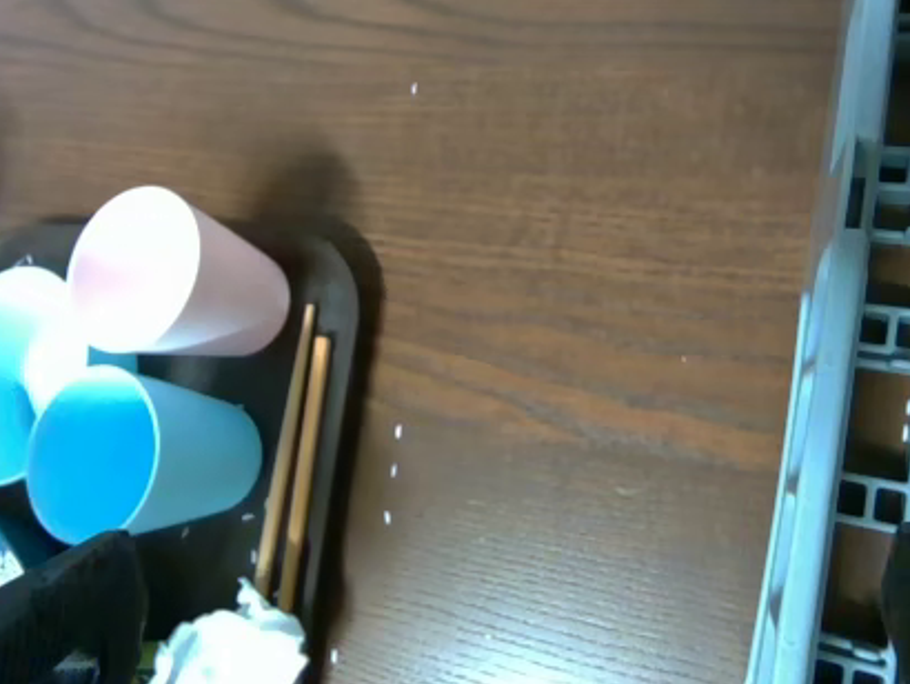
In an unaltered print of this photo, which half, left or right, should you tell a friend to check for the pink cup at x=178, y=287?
left
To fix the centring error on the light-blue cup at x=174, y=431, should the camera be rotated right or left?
left
